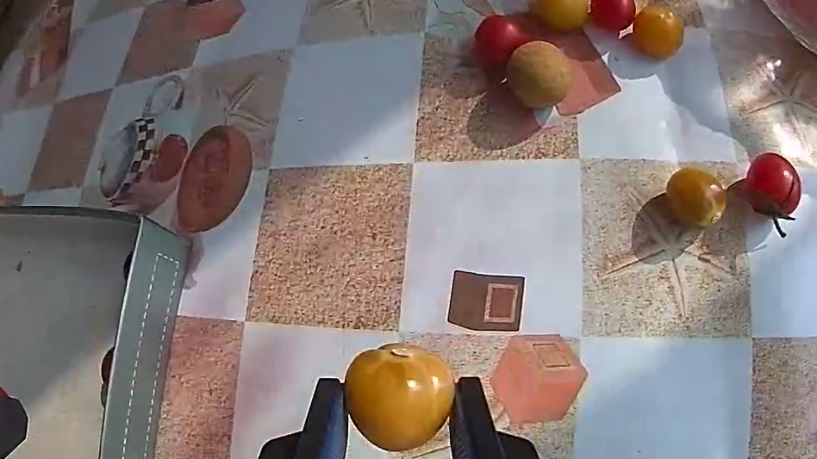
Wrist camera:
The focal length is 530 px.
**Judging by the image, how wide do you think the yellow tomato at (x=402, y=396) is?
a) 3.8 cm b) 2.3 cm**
b

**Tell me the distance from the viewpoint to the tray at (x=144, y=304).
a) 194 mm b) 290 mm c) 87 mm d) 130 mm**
a

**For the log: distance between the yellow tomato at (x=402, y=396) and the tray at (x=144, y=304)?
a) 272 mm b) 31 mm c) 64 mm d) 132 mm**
d

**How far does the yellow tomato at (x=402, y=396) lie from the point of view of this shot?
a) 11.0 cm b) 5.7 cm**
a

